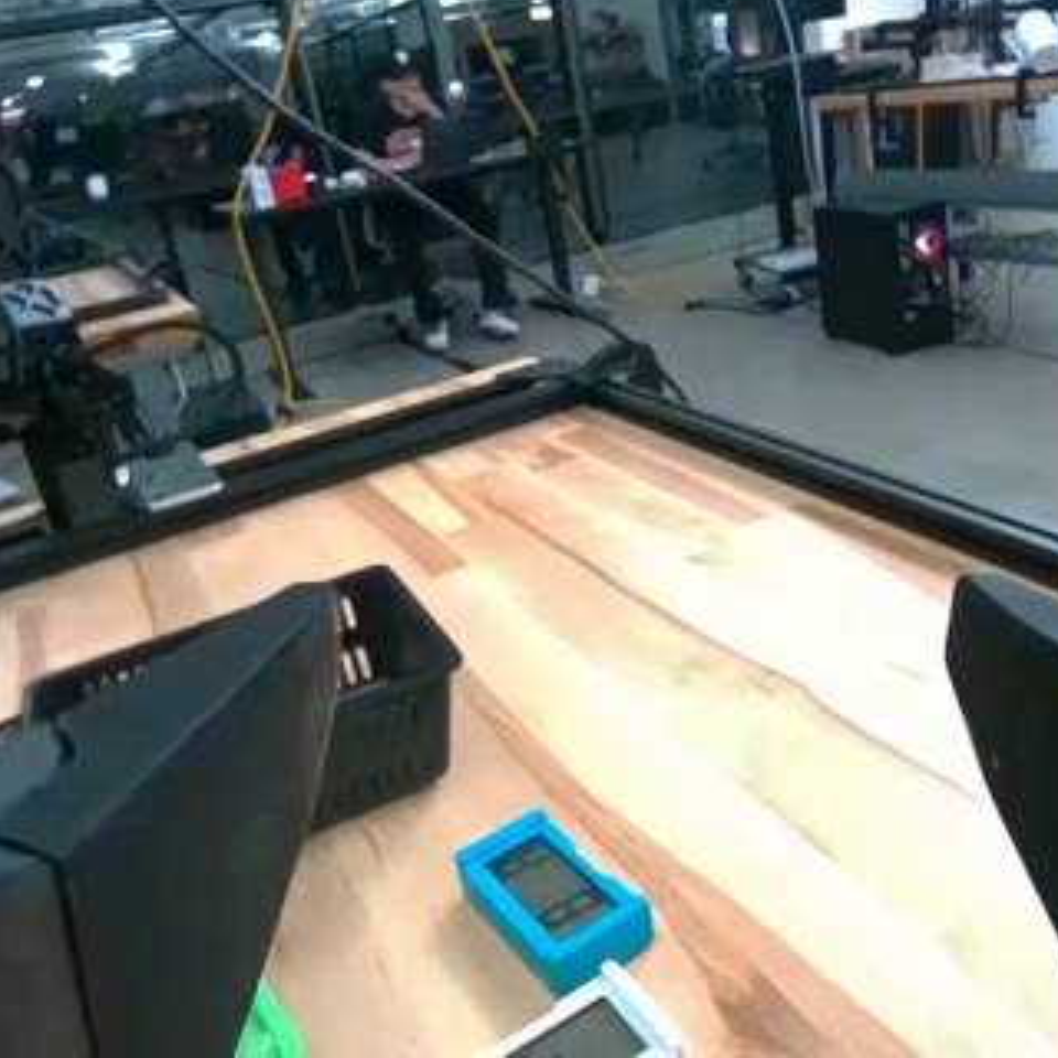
How wide does the hand have to open to take the blue clock at x=570, y=920 (metres)?
0.035 m.
What is the depth value of the blue clock at x=570, y=920 (metres)?
0.321 m.
